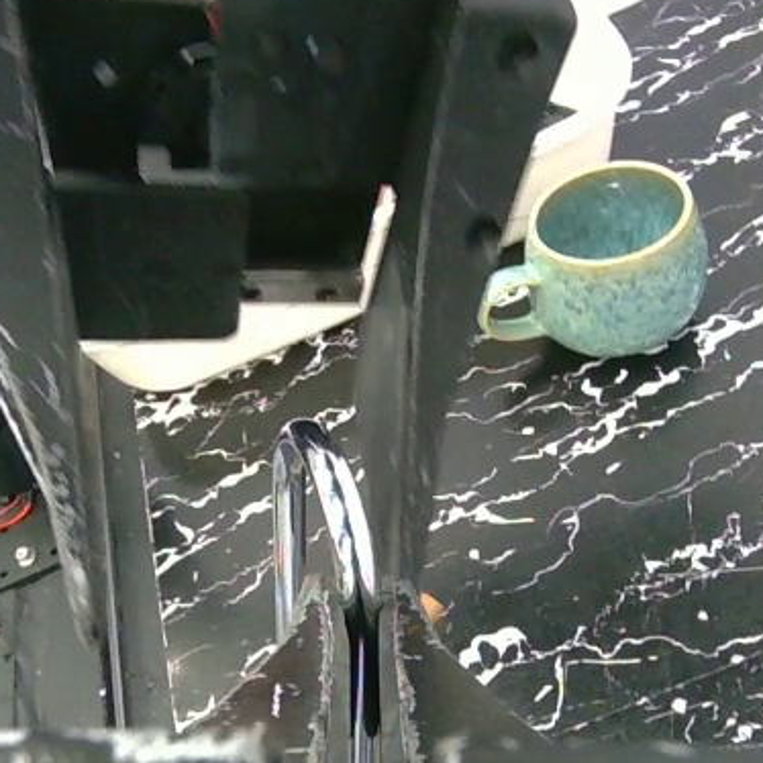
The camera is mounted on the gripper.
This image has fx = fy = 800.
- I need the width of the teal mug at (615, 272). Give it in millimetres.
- 107 millimetres
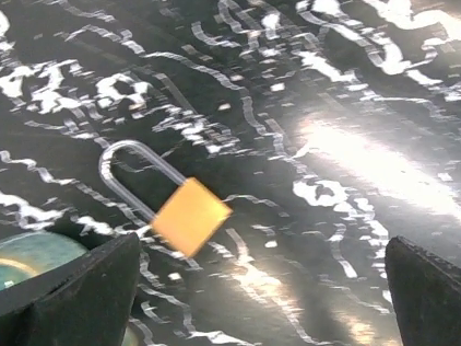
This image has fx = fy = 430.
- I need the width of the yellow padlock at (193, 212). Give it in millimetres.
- 49 millimetres
